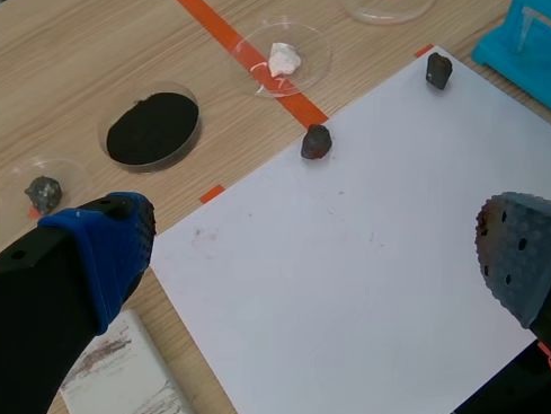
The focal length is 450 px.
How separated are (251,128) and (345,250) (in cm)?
13.3

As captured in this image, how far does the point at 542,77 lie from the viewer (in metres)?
0.33

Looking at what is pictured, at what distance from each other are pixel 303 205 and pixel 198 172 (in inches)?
3.57

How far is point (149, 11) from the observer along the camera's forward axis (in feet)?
1.52

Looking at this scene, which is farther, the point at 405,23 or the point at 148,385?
the point at 405,23

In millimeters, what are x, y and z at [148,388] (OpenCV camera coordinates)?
(-76, 109, 263)

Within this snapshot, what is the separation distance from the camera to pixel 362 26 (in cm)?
40.5

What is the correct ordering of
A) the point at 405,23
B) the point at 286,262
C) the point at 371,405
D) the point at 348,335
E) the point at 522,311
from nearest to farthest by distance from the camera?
1. the point at 522,311
2. the point at 371,405
3. the point at 348,335
4. the point at 286,262
5. the point at 405,23

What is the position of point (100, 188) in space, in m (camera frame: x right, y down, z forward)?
(-0.142, -0.015, 0.360)

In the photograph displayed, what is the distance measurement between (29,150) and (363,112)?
0.29m

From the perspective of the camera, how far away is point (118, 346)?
0.28 metres

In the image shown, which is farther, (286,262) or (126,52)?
(126,52)

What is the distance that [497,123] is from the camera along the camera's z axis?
33.3 centimetres

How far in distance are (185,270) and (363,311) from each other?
126 millimetres

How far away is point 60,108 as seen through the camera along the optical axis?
0.41 metres

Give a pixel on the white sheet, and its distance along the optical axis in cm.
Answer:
(363, 263), 29.6 cm

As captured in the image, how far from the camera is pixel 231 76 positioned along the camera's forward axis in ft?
1.31

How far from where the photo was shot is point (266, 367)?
0.27m
